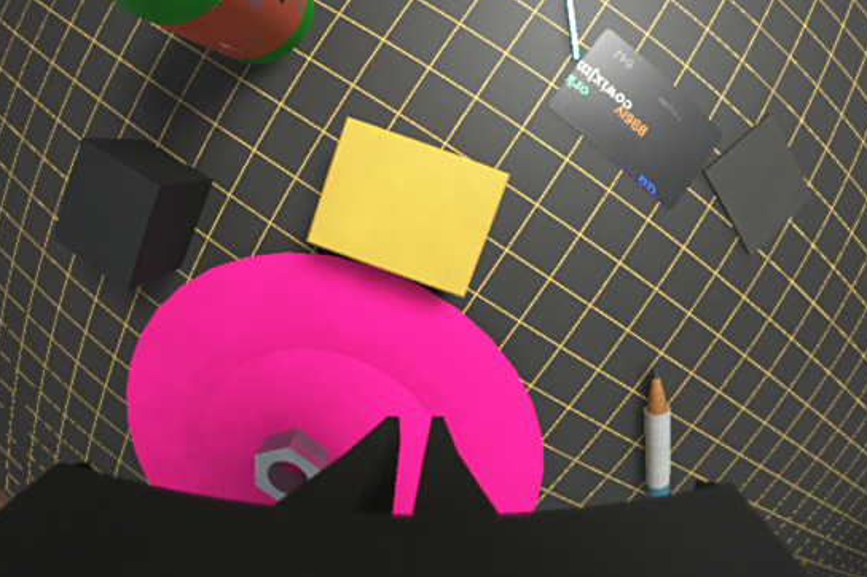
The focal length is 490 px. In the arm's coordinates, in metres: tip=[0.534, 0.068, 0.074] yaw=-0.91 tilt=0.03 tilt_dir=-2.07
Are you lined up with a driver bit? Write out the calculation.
Driver bit: at (571, 27)
Spot straight below the gripper: (432, 285)
Gap right in the picture ≈ 0.071 m
Gap up in the picture ≈ 0.129 m
Picture right, in the arm's axes = (cos(yaw), sin(yaw)) = (cos(-0.91), sin(-0.91)) = (0.614, -0.790)
Picture up, in the arm's axes = (-sin(yaw), cos(yaw)) = (0.790, 0.614)
Move = gap right * picture right + gap up * picture up = 0.071 * (0.614, -0.790) + 0.129 * (0.790, 0.614) = (0.146, 0.023) m
New position = tip + move = (0.534, 0.068) + (0.146, 0.023) = (0.680, 0.091) m
Distance to move = sqrt(0.146^2 + 0.023^2) = 0.148 m
Lined up (within 0.02 m)? 0.148 >= 0.02, so no
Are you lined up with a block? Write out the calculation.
Block: at (407, 208)
Spot straight below the gripper: (432, 285)
Gap right in the picture ≈ -0.008 m
Gap up in the picture ≈ 0.043 m
Picture right, in the arm's axes = (cos(yaw), sin(yaw)) = (cos(-0.91), sin(-0.91)) = (0.614, -0.790)
Picture up, in the arm's axes = (-sin(yaw), cos(yaw)) = (0.790, 0.614)
Move = gap right * picture right + gap up * picture up = -0.008 * (0.614, -0.790) + 0.043 * (0.790, 0.614) = (0.029, 0.033) m
New position = tip + move = (0.534, 0.068) + (0.029, 0.033) = (0.563, 0.101) m
Distance to move = sqrt(0.029^2 + 0.033^2) = 0.044 m
Lined up (within 0.02 m)? 0.044 >= 0.02, so no
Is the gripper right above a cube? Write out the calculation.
Cube: at (131, 209)
Spot straight below the gripper: (432, 285)
Gap right in the picture ≈ -0.131 m
Gap up in the picture ≈ 0.048 m
Picture right, in the arm's axes = (cos(yaw), sin(yaw)) = (cos(-0.91), sin(-0.91)) = (0.614, -0.790)
Picture up, in the arm's axes = (-sin(yaw), cos(yaw)) = (0.790, 0.614)
Move = gap right * picture right + gap up * picture up = -0.131 * (0.614, -0.790) + 0.048 * (0.790, 0.614) = (-0.043, 0.133) m
New position = tip + move = (0.534, 0.068) + (-0.043, 0.133) = (0.491, 0.201) m
Distance to move = sqrt((-0.043)^2 + 0.133^2) = 0.140 m
Lined up (within 0.02 m)? 0.140 >= 0.02, so no
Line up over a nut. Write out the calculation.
Nut: at (289, 450)
Spot straight below the gripper: (432, 285)
Gap right in the picture ≈ -0.078 m
Gap up in the picture ≈ -0.085 m
Picture right, in the arm's axes = (cos(yaw), sin(yaw)) = (cos(-0.91), sin(-0.91)) = (0.614, -0.790)
Picture up, in the arm's axes = (-sin(yaw), cos(yaw)) = (0.790, 0.614)
Move = gap right * picture right + gap up * picture up = -0.078 * (0.614, -0.790) + (-0.085) * (0.790, 0.614) = (-0.115, 0.009) m
New position = tip + move = (0.534, 0.068) + (-0.115, 0.009) = (0.419, 0.077) m
Distance to move = sqrt((-0.115)^2 + 0.009^2) = 0.115 m
Already lined up (within 0.02 m)? 0.115 >= 0.02, so no
